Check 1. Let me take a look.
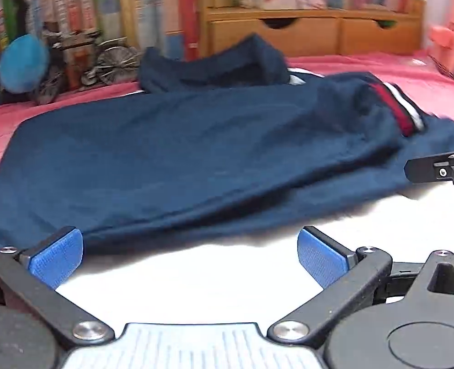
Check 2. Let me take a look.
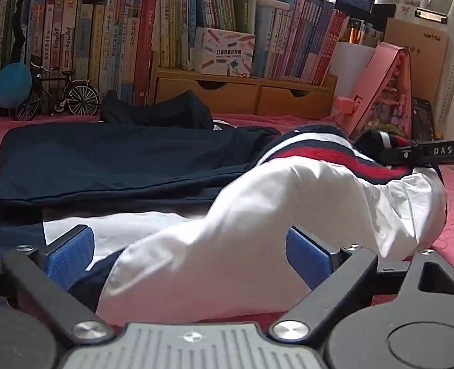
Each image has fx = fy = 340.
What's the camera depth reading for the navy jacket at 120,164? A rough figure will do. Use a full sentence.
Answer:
The navy jacket at 120,164 is at a depth of 37cm.
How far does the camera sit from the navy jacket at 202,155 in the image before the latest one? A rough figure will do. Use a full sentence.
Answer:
The camera is separated from the navy jacket at 202,155 in the image before the latest one by 27cm.
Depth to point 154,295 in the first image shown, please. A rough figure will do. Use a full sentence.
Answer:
As far as I can tell, point 154,295 in the first image shown is 17cm from the camera.
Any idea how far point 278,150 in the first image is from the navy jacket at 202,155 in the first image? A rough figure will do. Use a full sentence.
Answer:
The distance of point 278,150 in the first image from the navy jacket at 202,155 in the first image is about 6cm.
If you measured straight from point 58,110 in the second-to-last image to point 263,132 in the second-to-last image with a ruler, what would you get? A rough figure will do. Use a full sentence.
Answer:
Point 58,110 in the second-to-last image and point 263,132 in the second-to-last image are 21cm apart.
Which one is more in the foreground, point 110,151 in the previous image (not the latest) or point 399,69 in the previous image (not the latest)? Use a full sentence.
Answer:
Measured from the camera, the closer of point 110,151 in the previous image (not the latest) and point 399,69 in the previous image (not the latest) is point 110,151 in the previous image (not the latest).
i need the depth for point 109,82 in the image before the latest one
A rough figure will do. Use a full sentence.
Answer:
The z-distance from the camera to point 109,82 in the image before the latest one is 43cm.
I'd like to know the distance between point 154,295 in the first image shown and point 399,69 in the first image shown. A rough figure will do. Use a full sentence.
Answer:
Point 399,69 in the first image shown lies at a distance from point 154,295 in the first image shown of about 54cm.
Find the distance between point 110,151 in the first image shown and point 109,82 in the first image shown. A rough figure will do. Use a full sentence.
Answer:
As the crow flies, point 110,151 in the first image shown to point 109,82 in the first image shown is 22cm.
